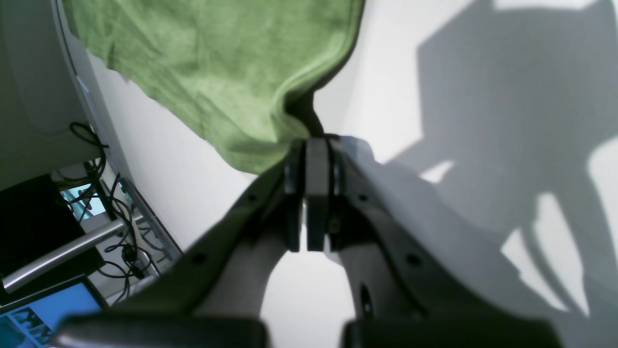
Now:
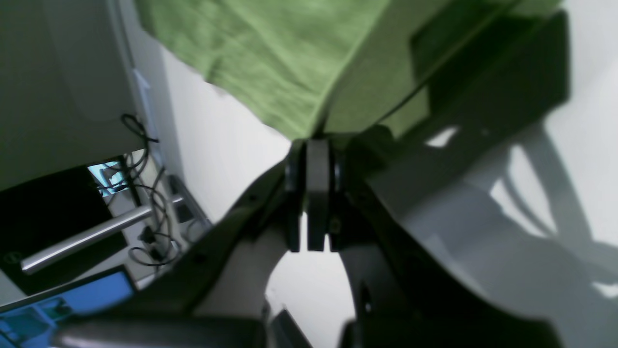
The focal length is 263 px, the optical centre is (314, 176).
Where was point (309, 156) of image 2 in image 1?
on the gripper
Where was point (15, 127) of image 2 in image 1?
out of view
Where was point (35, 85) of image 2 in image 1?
out of view
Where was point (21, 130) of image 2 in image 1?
out of view
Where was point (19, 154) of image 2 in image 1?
out of view
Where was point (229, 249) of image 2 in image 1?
on the gripper
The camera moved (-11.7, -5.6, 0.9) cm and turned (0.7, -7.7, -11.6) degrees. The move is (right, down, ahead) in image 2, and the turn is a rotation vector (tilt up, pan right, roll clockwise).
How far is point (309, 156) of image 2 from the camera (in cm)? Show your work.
Match in image 1: it moves with the camera, so can't triangulate
Estimated depth ≈ 9.9 cm
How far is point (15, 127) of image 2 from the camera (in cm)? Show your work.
Match in image 1: out of view, so can't triangulate
Estimated depth ≈ 49.4 cm
